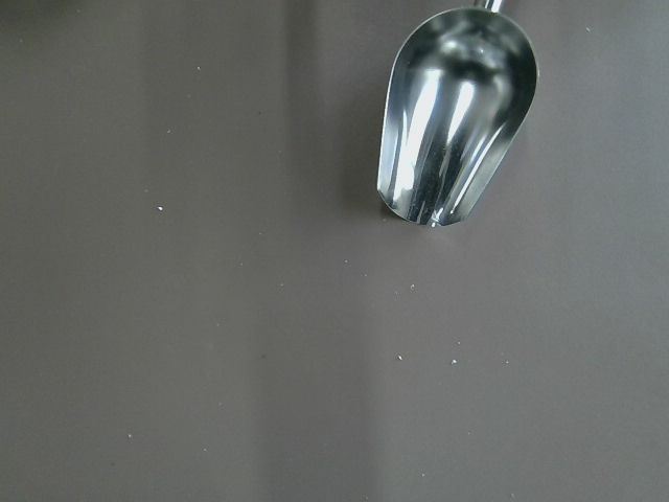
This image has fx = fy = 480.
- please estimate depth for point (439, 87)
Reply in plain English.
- The depth of point (439, 87) is 0.344 meters.
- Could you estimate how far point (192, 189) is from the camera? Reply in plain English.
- In camera coordinates, point (192, 189) has a depth of 0.395 meters.
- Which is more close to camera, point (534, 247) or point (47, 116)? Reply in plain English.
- Of point (534, 247) and point (47, 116), nearest the camera position is point (534, 247).
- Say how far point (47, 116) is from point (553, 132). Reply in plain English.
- Taking depth into account, point (47, 116) and point (553, 132) are 0.415 meters apart.
